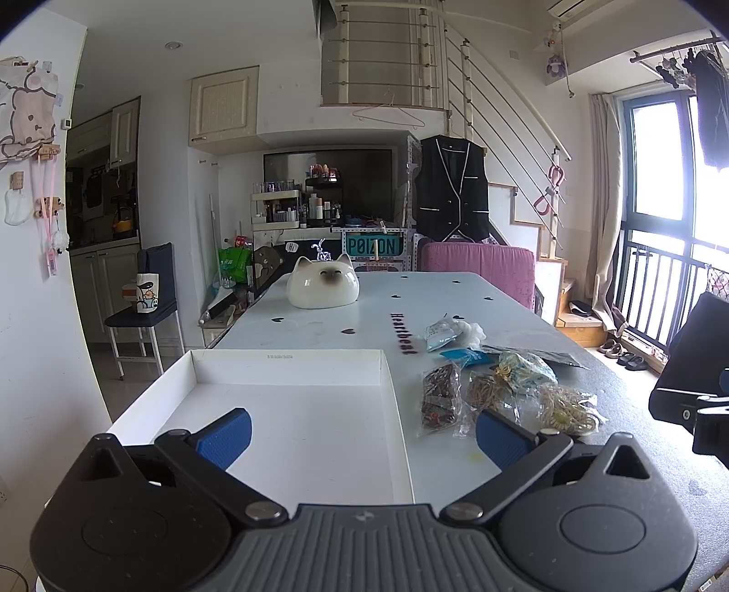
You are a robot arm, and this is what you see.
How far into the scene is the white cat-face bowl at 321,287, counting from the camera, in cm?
76.9 cm.
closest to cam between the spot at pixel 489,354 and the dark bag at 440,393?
The dark bag at 440,393.
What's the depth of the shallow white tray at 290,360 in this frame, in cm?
43.3 cm.
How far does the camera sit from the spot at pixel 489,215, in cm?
196.1 cm.
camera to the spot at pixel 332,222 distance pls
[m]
2.085 m.
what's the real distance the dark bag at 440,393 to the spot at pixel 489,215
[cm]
189.9 cm.
